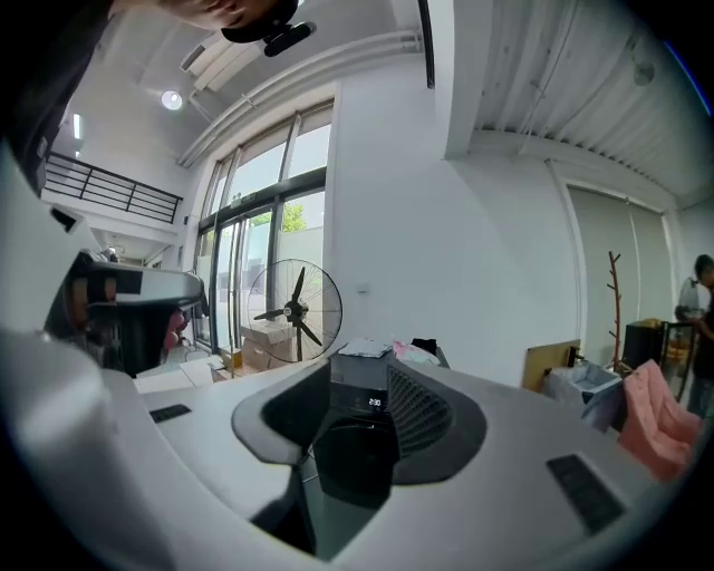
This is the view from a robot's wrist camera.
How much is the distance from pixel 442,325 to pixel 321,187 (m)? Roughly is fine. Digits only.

2.3

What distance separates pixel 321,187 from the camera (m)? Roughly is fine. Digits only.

2.2

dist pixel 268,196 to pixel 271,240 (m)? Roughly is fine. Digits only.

0.8

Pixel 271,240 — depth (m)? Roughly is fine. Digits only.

2.4

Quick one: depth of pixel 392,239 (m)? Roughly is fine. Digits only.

1.5

